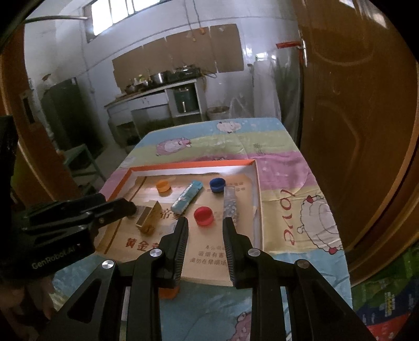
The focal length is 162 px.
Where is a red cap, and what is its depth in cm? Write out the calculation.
Pixel: (204, 216)
Edges: (201, 206), (206, 226)
Span in pixels = √((206 − 201)² + (226 − 206)²) = 21 px
True span ≈ 3.3 cm
Depth = focal length × true span / span in pixels = 162 × 3.3 / 21 = 25.5 cm
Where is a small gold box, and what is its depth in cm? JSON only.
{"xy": [149, 218], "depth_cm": 26.5}
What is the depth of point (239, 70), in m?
1.63
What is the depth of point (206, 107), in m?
1.81
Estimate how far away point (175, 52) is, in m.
1.55
